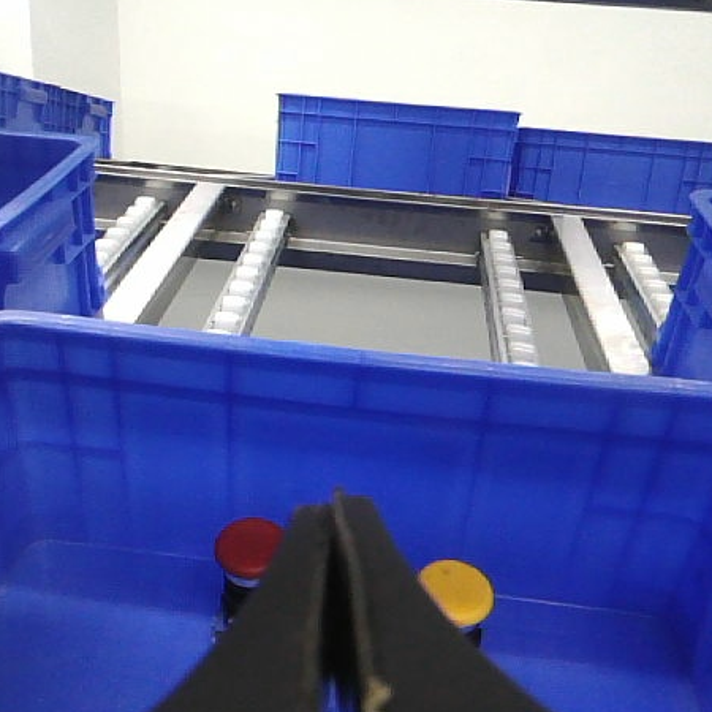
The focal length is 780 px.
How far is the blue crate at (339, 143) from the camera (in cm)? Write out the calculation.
Real size ≈ 42.6 cm
Opposite edges: (279, 137), (512, 156)
Size in the image = √((512 - 279)² + (156 - 137)²) = 234 px
Distance = focal length × real size / size in the image = 780 × 42.6 / 234 = 142.0 cm
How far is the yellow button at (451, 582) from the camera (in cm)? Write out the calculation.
Real size ≈ 3.6 cm
Opposite edges: (432, 563), (486, 616)
Size in the image = √((486 - 432)² + (616 - 563)²) = 76 px
Distance = focal length × real size / size in the image = 780 × 3.6 / 76 = 36.9 cm
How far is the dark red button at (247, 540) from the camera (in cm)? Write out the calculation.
Real size ≈ 3.5 cm
Opposite edges: (231, 574), (259, 517)
Size in the image = √((259 - 231)² + (574 - 517)²) = 64 px
Distance = focal length × real size / size in the image = 780 × 3.5 / 64 = 42.7 cm
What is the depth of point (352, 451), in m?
0.437
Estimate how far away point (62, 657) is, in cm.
43.0
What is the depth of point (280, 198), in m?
1.080
